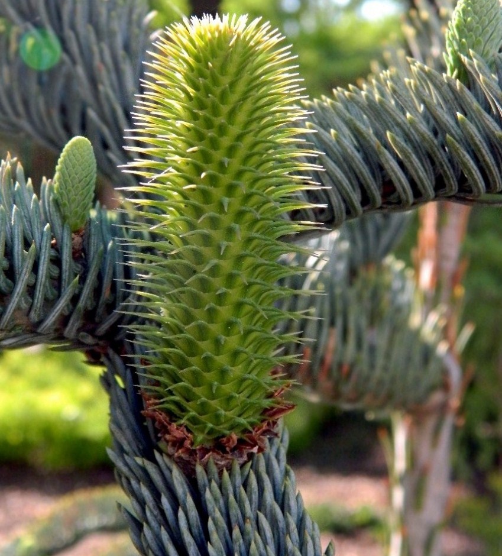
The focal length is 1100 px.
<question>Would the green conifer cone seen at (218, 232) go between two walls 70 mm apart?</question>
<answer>yes</answer>
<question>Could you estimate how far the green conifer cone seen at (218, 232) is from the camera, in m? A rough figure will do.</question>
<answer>0.22 m</answer>
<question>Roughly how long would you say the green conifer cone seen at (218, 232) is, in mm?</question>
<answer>90 mm</answer>
